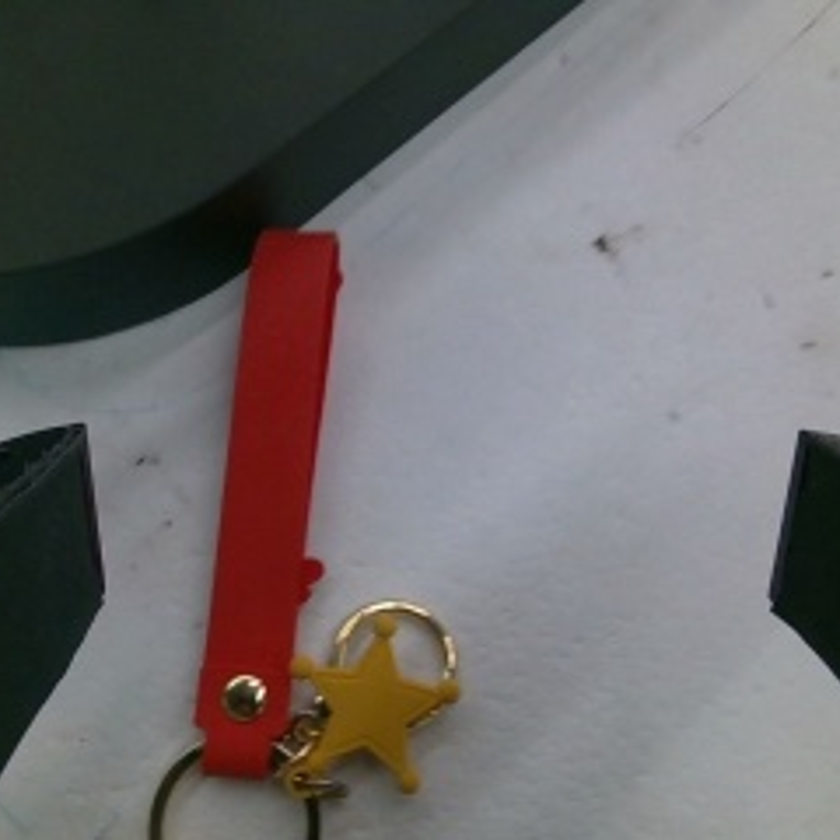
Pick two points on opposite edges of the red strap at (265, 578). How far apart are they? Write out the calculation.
Real size ≈ 10.5 cm
Edge pixels: (242, 774), (307, 236)
Size in pixels = √((307 − 242)² + (774 − 236)²) = 542 px
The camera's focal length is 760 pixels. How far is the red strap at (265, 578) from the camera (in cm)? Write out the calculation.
Depth = focal length × real size ÷ size in pixels = 760 × 10.5 ÷ 542 = 14.7 cm
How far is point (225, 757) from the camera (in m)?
0.133
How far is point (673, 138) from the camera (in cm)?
19.0
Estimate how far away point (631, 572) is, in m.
0.151
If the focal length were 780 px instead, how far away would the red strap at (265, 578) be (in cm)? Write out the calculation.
Depth = focal length × real size ÷ size in pixels = 780 × 10.5 ÷ 542 = 15.1 cm
